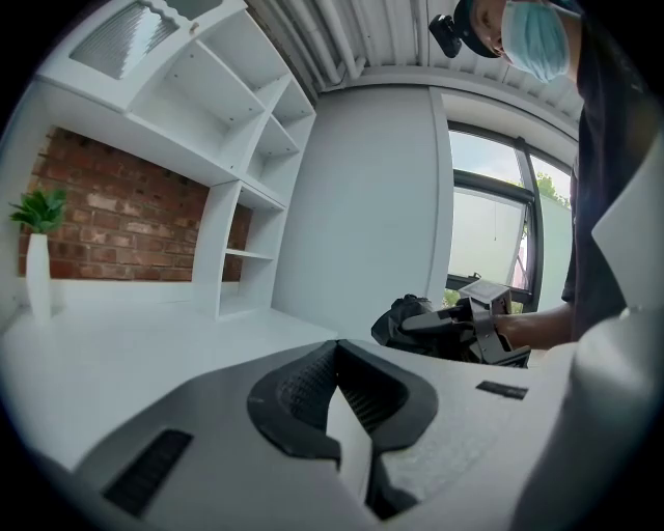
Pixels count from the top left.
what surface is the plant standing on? A white desktop
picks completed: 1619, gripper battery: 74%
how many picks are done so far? 1619 picks
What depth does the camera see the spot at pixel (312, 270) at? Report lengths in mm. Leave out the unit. 1030
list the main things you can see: Vase with green plant, shelves, brick panel, window, person in a face mask, gripper
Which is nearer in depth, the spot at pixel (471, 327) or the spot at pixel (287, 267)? spot at pixel (471, 327)
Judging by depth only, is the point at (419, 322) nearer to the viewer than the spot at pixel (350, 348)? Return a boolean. false
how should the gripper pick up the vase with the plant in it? Gently, around the body, keeping it upright
